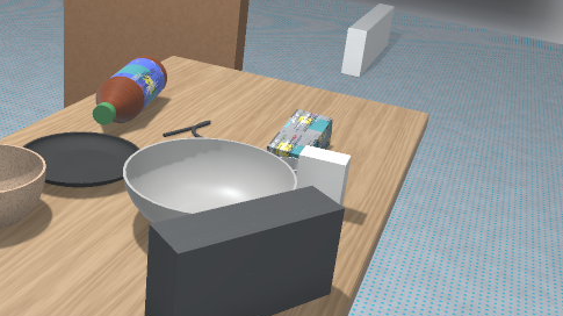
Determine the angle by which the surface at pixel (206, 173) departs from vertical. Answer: 45°
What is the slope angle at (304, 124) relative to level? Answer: 15°
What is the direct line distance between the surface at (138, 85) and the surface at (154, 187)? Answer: 26.2 centimeters
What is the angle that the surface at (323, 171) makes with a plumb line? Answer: 0°
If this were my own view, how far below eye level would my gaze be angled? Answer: 25°
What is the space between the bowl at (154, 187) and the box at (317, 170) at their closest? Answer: 1.7 centimeters
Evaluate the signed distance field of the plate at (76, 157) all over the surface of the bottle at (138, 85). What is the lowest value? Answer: 2.7 centimeters
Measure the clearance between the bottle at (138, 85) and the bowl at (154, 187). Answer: 16.0 centimeters
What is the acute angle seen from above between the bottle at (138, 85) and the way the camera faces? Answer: 5°
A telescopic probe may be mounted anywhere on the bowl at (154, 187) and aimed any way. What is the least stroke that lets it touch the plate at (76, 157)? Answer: 3.7 centimeters
